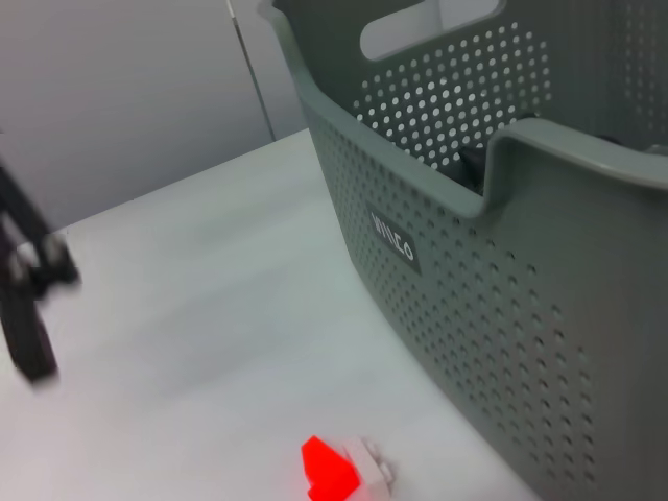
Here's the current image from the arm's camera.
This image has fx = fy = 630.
Question: camera to the spot at pixel (379, 126) distance pls
Use m. Digits only.
Answer: 0.460

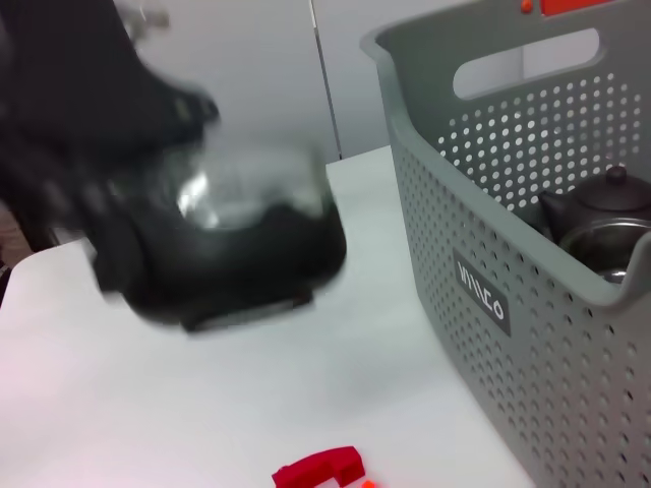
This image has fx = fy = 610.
Question: camera to the spot at pixel (457, 319) distance pls
Use m. Digits only.
Answer: 0.347

